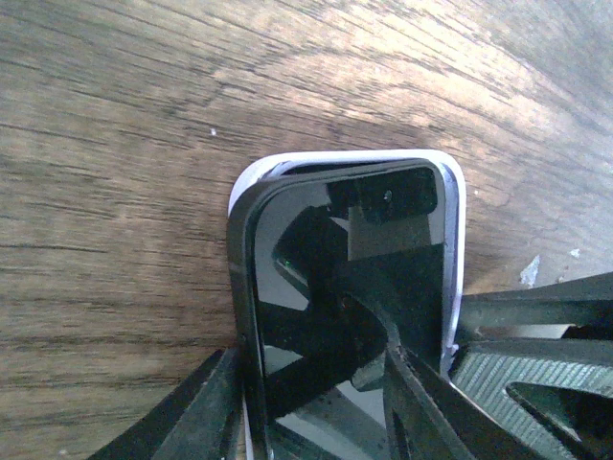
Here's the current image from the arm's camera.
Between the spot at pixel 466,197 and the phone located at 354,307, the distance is 0.067 m.
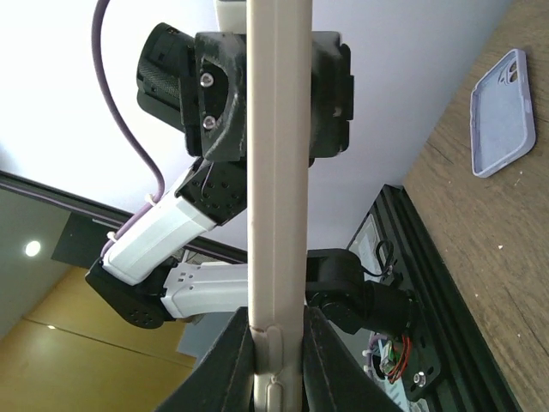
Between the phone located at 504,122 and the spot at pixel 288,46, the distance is 0.417 m.
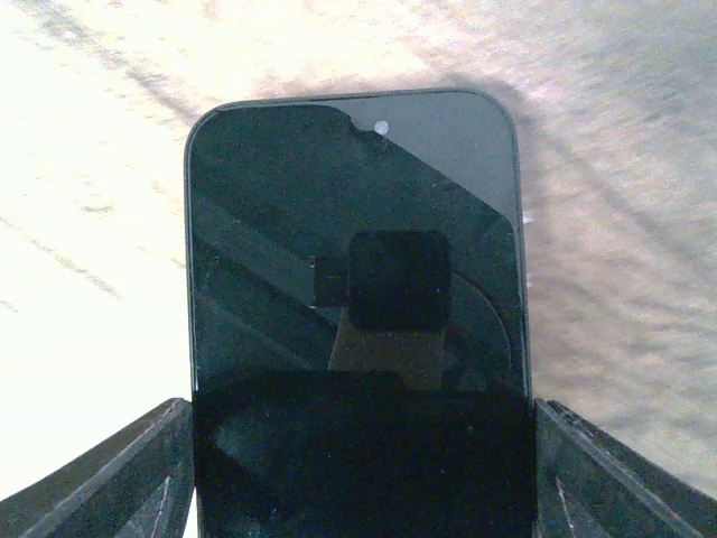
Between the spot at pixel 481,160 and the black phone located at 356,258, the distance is 0.033 m.
